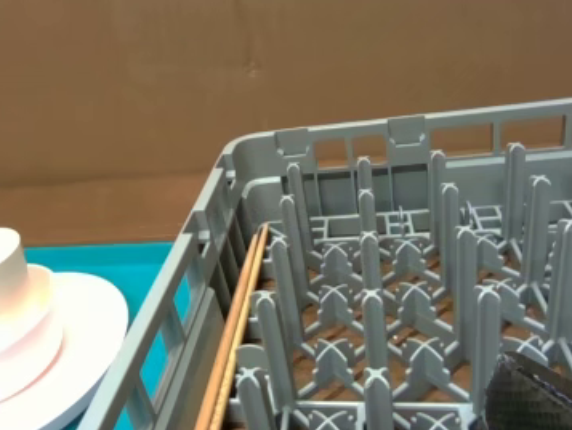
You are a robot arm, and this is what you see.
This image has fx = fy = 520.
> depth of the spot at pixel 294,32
56.8 cm.
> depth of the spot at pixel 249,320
37.0 cm.
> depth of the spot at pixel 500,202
45.1 cm.
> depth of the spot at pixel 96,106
64.8 cm.
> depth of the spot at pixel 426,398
30.6 cm.
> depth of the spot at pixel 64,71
63.0 cm.
